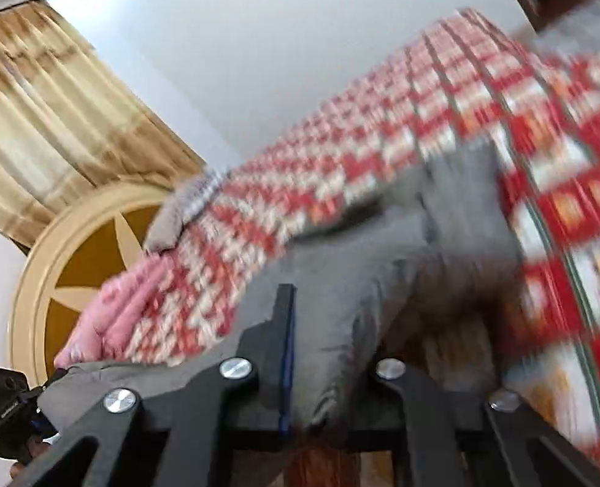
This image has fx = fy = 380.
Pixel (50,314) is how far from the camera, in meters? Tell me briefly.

The camera is separated from pixel (50,314) by 1.430 meters.

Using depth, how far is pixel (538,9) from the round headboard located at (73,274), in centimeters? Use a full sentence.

Between pixel (538,9) and the round headboard located at (73,274), the distance is 320.4 centimeters.

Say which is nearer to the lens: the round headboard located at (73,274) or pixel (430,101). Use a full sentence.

Comparing the round headboard located at (73,274) and pixel (430,101), the smaller distance from the camera belongs to pixel (430,101).

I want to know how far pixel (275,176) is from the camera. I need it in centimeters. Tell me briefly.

The z-distance from the camera to pixel (275,176) is 129.7 centimeters.

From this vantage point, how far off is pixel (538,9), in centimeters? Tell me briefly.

Pixel (538,9) appears at a camera distance of 179.9 centimeters.

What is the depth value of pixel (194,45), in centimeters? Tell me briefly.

Pixel (194,45) sits 238.7 centimeters from the camera.

